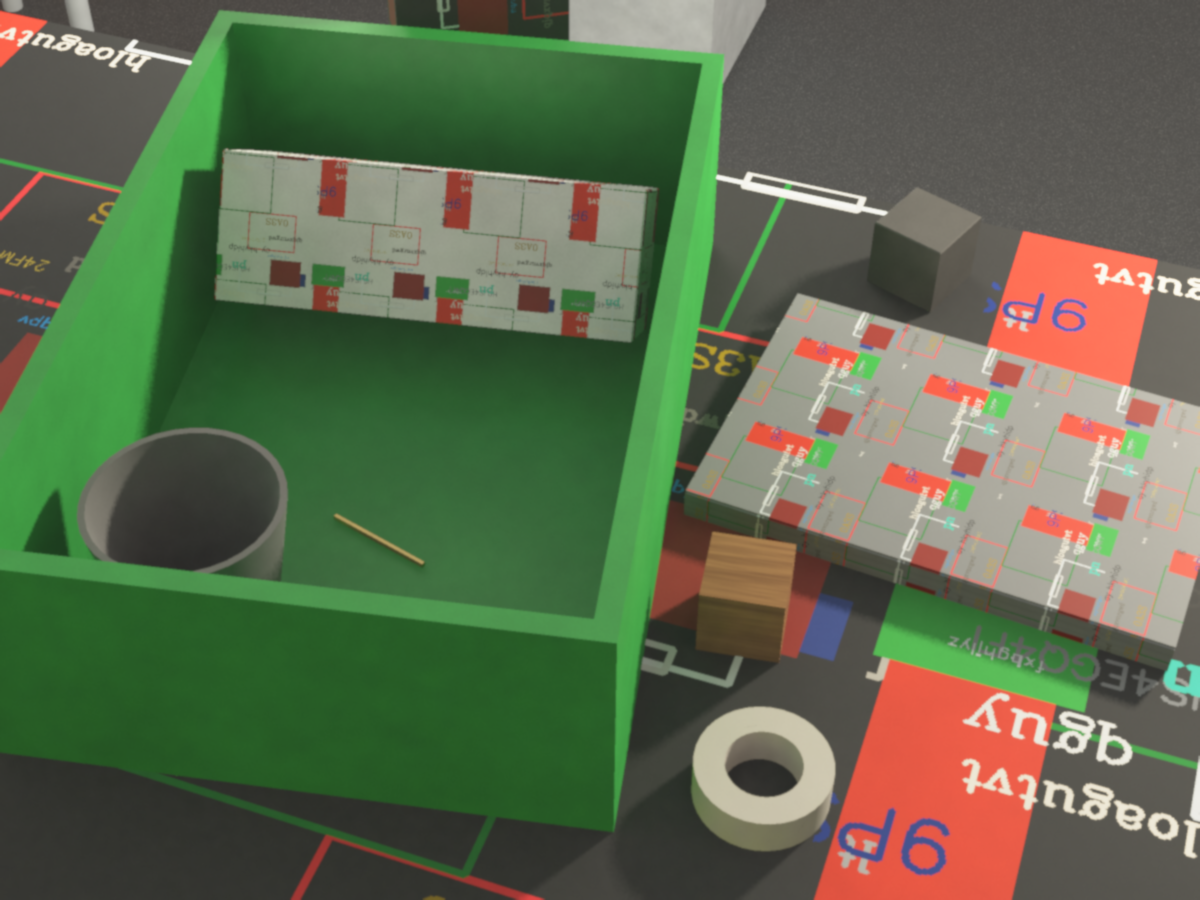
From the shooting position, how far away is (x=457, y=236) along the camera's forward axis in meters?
0.889

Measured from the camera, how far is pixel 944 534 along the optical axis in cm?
84.0

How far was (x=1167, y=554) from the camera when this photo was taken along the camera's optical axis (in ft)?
2.729

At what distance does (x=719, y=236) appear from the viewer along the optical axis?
1015 mm

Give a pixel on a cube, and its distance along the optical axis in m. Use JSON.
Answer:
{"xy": [745, 597], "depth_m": 0.785}

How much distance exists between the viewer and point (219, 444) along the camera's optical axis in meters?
0.793

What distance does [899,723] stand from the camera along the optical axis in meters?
0.784

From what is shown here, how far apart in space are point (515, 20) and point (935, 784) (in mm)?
456

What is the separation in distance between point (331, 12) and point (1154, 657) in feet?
7.155

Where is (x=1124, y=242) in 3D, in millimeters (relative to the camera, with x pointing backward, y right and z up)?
(-2379, 672, 266)

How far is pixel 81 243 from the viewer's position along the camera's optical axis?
1.008 m

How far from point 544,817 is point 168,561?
21.0 centimetres

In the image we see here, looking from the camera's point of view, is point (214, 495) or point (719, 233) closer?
point (214, 495)

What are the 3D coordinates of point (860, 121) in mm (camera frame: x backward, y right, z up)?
(-2564, 360, 454)

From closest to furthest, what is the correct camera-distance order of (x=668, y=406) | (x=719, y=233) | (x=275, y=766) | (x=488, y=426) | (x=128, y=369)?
(x=275, y=766) → (x=668, y=406) → (x=128, y=369) → (x=488, y=426) → (x=719, y=233)

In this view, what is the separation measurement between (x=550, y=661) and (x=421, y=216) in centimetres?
29.5

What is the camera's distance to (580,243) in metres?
0.883

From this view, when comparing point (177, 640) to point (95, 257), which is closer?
point (177, 640)
